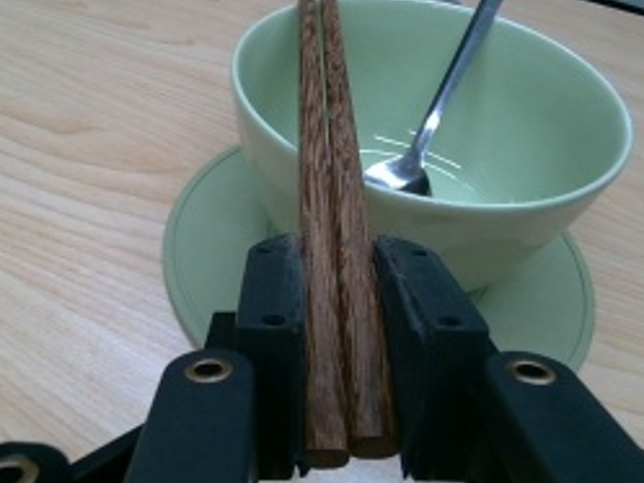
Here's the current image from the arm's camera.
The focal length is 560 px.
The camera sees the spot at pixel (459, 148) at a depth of 23.3 cm.
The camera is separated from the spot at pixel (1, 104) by 26.0 cm.
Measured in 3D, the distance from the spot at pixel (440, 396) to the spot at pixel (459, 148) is 17.2 cm.
